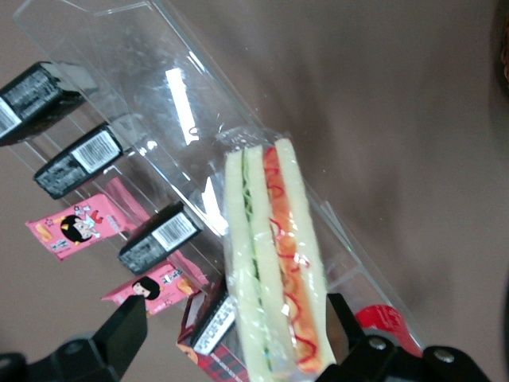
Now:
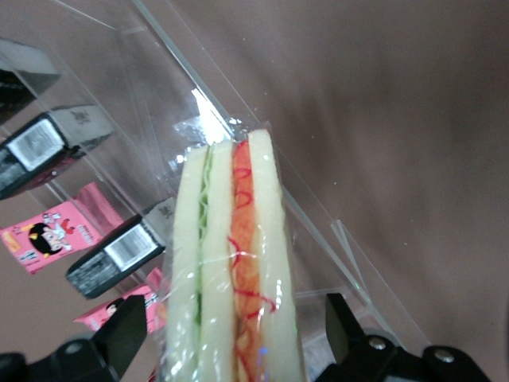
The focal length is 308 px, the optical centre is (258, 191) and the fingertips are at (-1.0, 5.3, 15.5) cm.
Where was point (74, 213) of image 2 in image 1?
[103, 205]
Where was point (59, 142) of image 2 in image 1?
[116, 149]
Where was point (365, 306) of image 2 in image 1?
[357, 266]
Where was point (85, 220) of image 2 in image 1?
[114, 210]
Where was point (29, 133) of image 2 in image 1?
[91, 142]
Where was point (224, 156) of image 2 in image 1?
[257, 159]
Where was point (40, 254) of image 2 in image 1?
[71, 242]
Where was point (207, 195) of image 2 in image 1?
[249, 189]
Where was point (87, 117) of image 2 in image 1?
[130, 125]
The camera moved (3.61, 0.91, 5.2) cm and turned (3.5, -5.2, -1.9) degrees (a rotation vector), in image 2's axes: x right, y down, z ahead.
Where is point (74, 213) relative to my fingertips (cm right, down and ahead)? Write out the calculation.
Same point in image 1: (103, 205)
Lens distortion: small
With the camera's turn undone = (103, 205) rotated by (-3.5, 5.2, 1.9) degrees = (135, 218)
Parallax in x = 135 - 74 = 61 px
Pixels from centre = 135 - 258 = -123 px
Depth = (focal length * move right - pixels from centre * move ahead) / parallax = (308 * 3.61 - (-123) * 5.2) / 61 = (1111.88 - (-639.6)) / 61 = 1751.48 / 61 = 28.7 cm
Right of the camera: about -17.3 cm
Down from the camera: about 2.1 cm
From the fingertips = (right, down, depth) - fingertips = (-17.3, 2.1, 28.7) - (-1.0, 5.3, 15.5) = (-16.3, -3.2, 13.2) cm
Would closing now pinch that exact spot? no
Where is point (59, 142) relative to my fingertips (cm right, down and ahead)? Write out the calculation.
Same point in image 1: (116, 149)
Lens distortion: small
With the camera's turn undone = (116, 149) rotated by (-3.5, 5.2, 1.9) degrees = (151, 165)
Parallax in x = 151 - 59 = 92 px
Pixels from centre = 151 - 258 = -107 px
Depth = (focal length * move right - pixels from centre * move ahead) / parallax = (308 * 3.61 - (-107) * 5.2) / 92 = (1111.88 - (-556.4)) / 92 = 1668.28 / 92 = 18.1 cm
Right of the camera: about -11.8 cm
Down from the camera: about -3.0 cm
From the fingertips = (right, down, depth) - fingertips = (-11.8, -3.0, 18.1) - (-1.0, 5.3, 15.5) = (-10.8, -8.3, 2.6) cm
Would closing now pinch that exact spot? no
